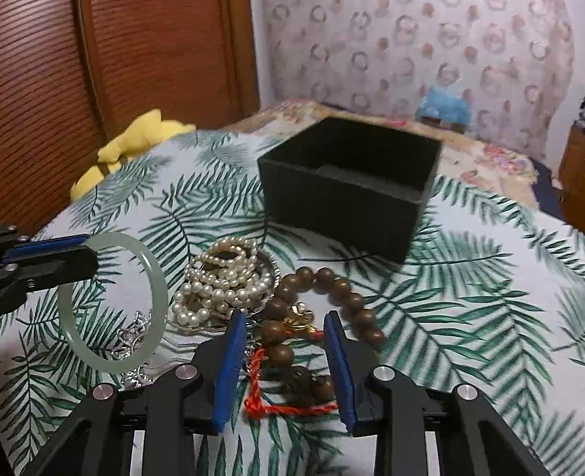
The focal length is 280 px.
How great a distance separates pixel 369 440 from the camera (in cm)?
11.3

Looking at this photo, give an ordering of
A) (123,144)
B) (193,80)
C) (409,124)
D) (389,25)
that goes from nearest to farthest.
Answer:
1. (123,144)
2. (193,80)
3. (409,124)
4. (389,25)

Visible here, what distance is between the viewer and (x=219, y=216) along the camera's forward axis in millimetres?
260

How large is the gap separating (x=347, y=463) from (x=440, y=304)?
119mm

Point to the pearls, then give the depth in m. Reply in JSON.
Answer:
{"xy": [222, 280], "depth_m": 0.177}

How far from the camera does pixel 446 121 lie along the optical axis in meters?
1.546

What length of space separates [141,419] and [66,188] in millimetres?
1016

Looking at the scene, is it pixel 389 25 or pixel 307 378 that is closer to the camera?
pixel 307 378

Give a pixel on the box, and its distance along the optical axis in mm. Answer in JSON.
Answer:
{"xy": [345, 202], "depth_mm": 194}

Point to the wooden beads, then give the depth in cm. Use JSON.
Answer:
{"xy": [318, 298], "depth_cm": 18.4}

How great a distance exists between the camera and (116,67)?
704 mm

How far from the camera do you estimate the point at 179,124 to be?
0.737 metres

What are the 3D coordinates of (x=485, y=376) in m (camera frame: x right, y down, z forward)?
(0.119, 0.082, 0.127)

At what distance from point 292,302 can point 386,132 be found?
20.1 centimetres

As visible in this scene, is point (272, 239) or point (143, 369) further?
point (272, 239)

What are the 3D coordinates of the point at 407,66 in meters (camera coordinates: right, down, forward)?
(0.808, -1.204, 1.594)

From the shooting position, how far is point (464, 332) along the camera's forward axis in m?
0.152

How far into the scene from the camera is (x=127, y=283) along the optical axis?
20.3cm

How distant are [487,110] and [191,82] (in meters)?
1.839

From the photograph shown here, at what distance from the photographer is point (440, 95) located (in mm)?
1586
